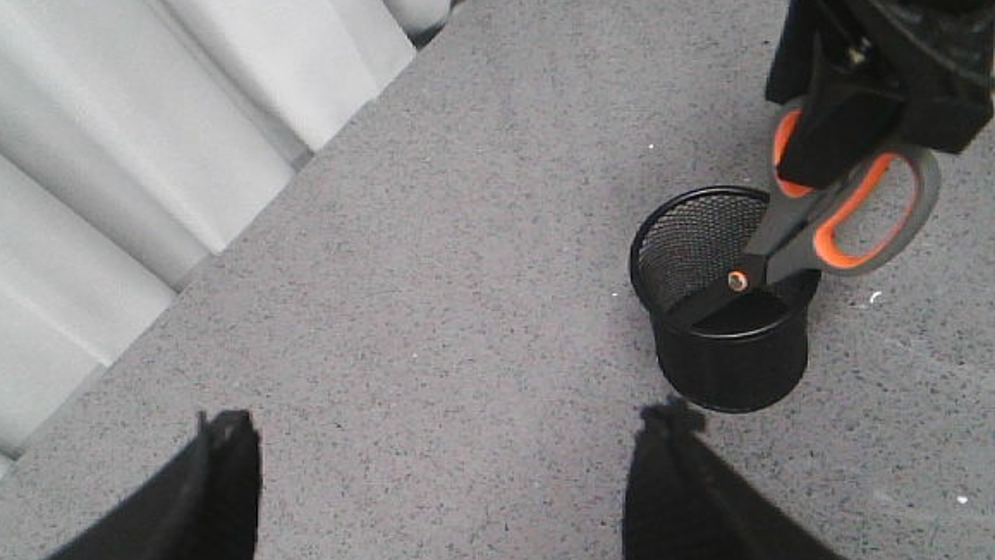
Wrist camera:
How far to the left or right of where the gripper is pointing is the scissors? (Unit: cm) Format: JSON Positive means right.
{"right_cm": 16.6}
